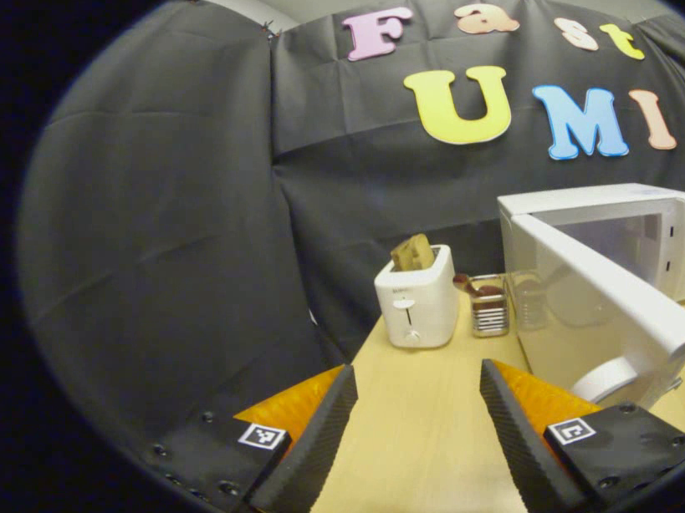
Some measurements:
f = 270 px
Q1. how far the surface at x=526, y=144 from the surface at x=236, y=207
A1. The distance is about 93.4 cm.

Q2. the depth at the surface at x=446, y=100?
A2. The depth is 68.3 cm.

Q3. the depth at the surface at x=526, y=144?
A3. Its depth is about 63.1 cm.

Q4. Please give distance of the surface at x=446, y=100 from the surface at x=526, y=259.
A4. Approximately 69.4 cm.

